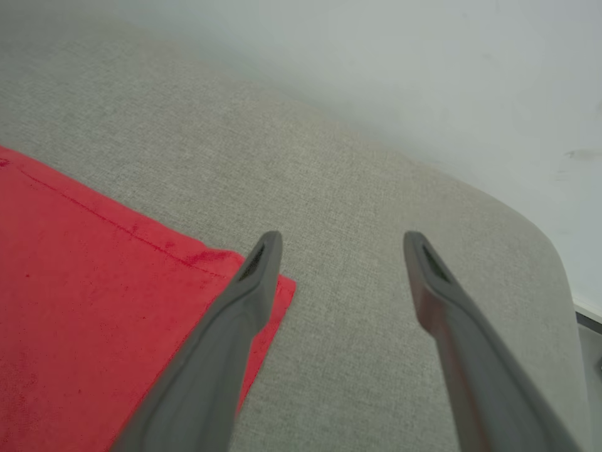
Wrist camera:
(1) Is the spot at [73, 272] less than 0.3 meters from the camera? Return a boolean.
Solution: true
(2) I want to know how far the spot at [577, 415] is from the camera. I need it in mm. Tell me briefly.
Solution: The camera is separated from the spot at [577, 415] by 217 millimeters.
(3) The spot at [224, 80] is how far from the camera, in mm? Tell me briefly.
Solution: The distance between the lens and the spot at [224, 80] is 317 millimeters.
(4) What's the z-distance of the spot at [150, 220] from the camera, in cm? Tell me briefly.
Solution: The camera sees the spot at [150, 220] at a depth of 21.3 centimeters.
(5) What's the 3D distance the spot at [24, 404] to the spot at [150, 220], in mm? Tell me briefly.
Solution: The distance from the spot at [24, 404] to the spot at [150, 220] is 112 millimeters.
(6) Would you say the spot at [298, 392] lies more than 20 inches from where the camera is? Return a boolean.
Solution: false
